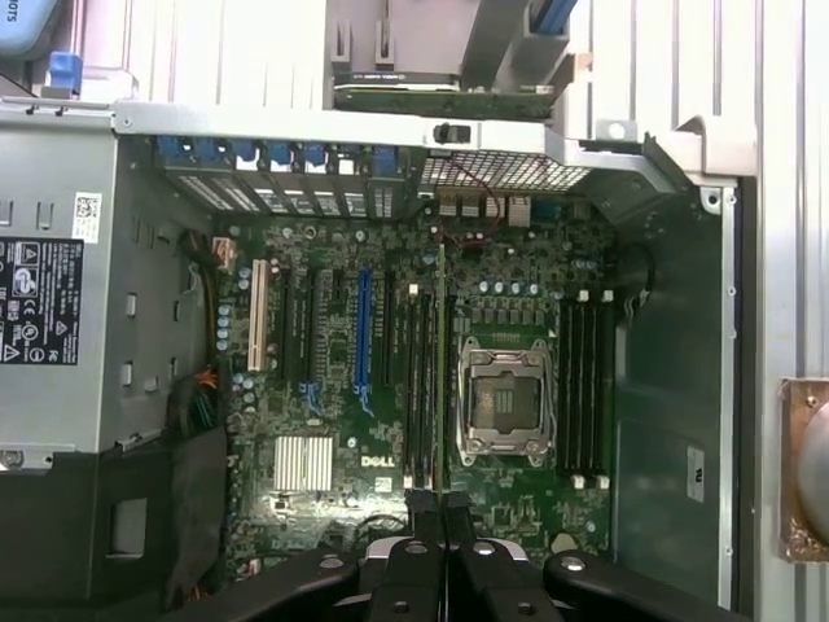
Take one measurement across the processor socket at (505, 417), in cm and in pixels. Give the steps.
Actual span ~ 8.3 cm
Edge pixels: (505, 454), (507, 350)
Span in pixels = sqrt((507 - 505)**2 + (454 - 350)**2) = 104 px
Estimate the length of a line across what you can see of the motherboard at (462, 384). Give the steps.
Actual span ~ 30.7 cm
Edge pixels: (226, 394), (611, 378)
Span in pixels = sqrt((611 - 226)**2 + (394 - 378)**2) = 385 px
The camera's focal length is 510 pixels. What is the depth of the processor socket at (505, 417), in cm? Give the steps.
Distance from the camera = focal length * actual span / span in pixels = 510 * 8.3 / 104 = 40.7 cm
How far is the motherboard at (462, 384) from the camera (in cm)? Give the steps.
Distance from the camera = focal length * actual span / span in pixels = 510 * 30.7 / 385 = 40.7 cm
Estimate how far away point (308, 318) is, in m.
0.405
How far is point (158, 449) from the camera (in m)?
0.286
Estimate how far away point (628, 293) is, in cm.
39.8
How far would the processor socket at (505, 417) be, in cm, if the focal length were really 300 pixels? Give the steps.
Distance from the camera = focal length * actual span / span in pixels = 300 * 8.3 / 104 = 23.9 cm
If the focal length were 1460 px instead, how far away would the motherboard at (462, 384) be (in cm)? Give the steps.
Distance from the camera = focal length * actual span / span in pixels = 1460 * 30.7 / 385 = 116.4 cm
